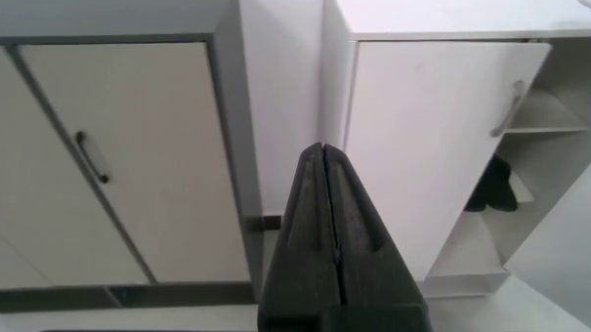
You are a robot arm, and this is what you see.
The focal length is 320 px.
- the point at 513,60 or the point at 496,205 farther away: the point at 496,205
- the point at 236,285 or the point at 203,101 farther away: the point at 236,285
- the point at 485,325 or the point at 69,254 farther away: the point at 485,325
- viewer distance to the point at 74,296: 84.7 cm
- the point at 74,296 distance from the point at 236,285: 43.9 cm
